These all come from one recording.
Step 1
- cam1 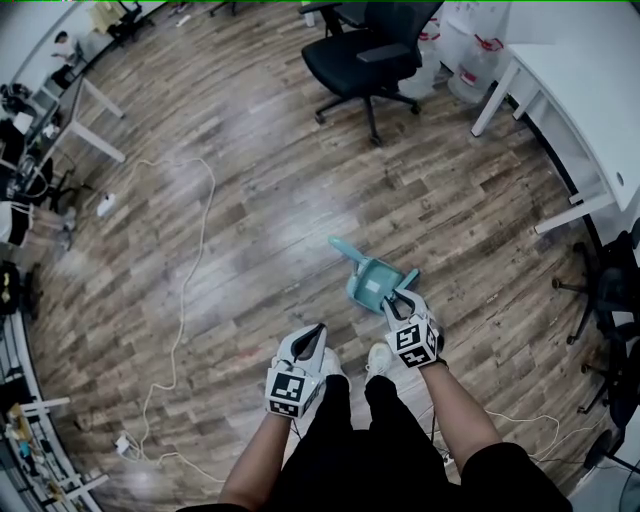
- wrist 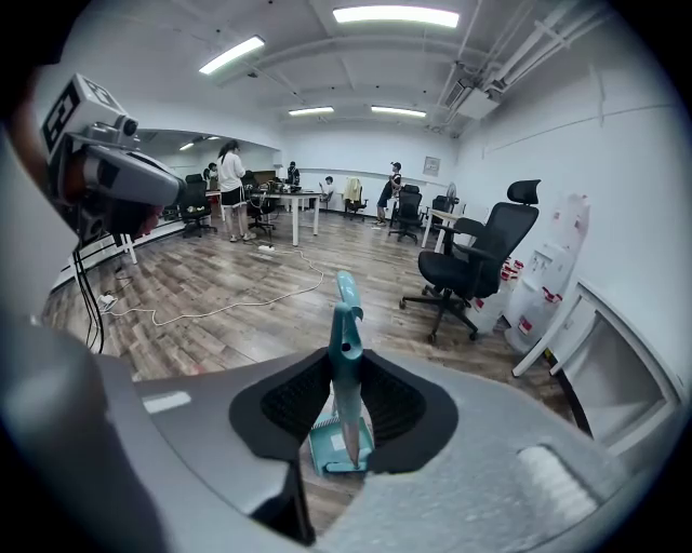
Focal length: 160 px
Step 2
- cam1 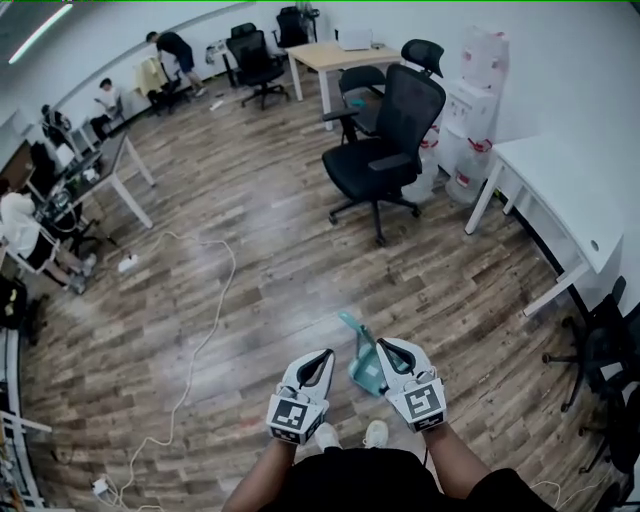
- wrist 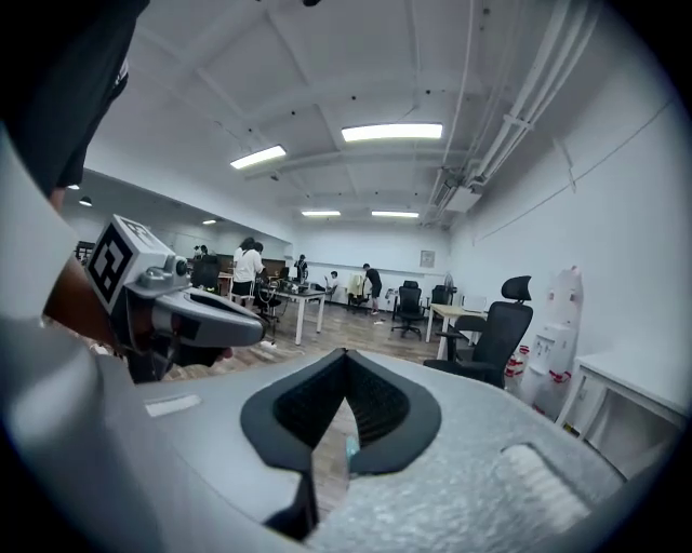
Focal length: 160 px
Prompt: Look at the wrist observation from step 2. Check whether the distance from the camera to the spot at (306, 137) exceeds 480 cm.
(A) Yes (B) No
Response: (B) No

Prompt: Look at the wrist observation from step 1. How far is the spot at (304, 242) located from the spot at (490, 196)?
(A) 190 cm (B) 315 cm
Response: (B) 315 cm

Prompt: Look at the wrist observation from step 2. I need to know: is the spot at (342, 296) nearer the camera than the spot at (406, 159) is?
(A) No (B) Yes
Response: (A) No

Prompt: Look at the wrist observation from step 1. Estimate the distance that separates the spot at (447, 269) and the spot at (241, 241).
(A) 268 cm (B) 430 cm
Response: (A) 268 cm

